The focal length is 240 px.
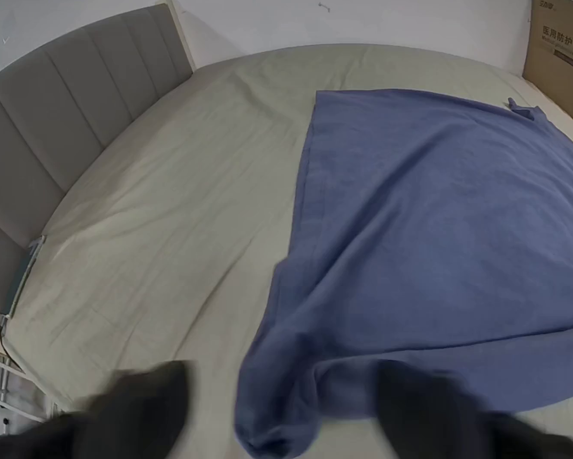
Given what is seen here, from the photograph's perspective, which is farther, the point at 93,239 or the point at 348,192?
the point at 93,239

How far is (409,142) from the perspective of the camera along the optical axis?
0.278 meters

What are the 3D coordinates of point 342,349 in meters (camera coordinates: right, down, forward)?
(0.039, 0.080, 0.150)

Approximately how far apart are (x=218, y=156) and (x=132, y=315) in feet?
0.746

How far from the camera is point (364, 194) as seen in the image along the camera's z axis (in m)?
0.220

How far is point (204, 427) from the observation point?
0.119 meters

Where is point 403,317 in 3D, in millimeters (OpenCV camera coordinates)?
(83, 60, 152)

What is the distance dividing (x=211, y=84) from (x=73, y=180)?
443mm

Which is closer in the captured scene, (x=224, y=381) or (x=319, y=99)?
(x=224, y=381)

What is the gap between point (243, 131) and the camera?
1.160 feet

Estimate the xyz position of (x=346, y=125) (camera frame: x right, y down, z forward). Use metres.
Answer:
(0.082, -0.145, 0.319)

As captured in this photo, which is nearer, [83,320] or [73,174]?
[83,320]

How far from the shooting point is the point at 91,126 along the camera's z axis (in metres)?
0.452

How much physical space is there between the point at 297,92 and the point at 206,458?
53.1 cm

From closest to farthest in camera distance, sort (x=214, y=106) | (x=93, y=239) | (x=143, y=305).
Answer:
(x=143, y=305) < (x=93, y=239) < (x=214, y=106)

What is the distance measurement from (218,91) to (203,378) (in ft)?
1.962

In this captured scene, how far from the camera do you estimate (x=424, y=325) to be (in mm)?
146

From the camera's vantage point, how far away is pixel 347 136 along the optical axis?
29.9 cm

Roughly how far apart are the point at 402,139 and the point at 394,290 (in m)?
0.213

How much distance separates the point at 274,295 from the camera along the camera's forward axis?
0.173 meters

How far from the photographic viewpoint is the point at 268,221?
0.225 metres

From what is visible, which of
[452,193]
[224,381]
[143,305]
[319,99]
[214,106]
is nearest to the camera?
[224,381]

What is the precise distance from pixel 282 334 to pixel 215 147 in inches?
11.11
